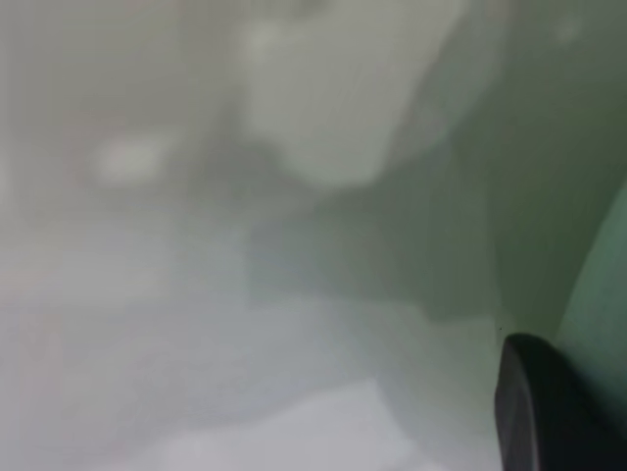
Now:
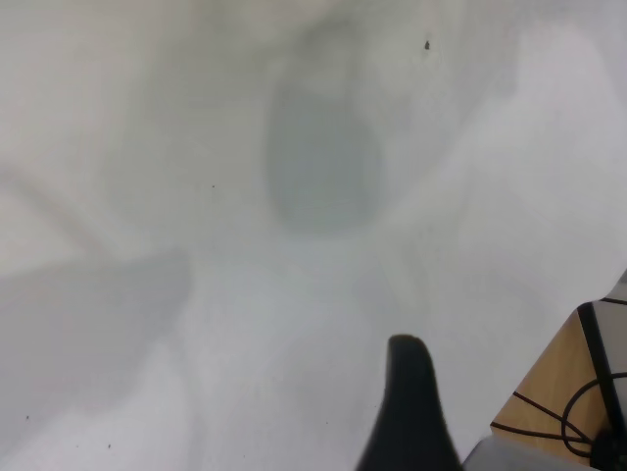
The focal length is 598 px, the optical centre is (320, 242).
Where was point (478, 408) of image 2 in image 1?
out of view
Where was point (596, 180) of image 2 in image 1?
out of view
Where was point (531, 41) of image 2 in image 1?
out of view
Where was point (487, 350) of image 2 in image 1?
out of view
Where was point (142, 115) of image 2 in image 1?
out of view
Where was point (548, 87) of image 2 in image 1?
out of view
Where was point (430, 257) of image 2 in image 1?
out of view
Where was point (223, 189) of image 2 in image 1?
out of view
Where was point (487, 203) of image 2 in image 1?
out of view
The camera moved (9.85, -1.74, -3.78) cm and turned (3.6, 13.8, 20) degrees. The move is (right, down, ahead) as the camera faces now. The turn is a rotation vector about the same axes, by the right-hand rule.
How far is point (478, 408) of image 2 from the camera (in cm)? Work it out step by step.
In image 1: out of view, so can't triangulate
Depth by eye ≈ 38.9 cm
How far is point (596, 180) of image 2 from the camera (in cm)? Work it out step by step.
In image 1: out of view, so can't triangulate
Depth by eye ≈ 46.1 cm
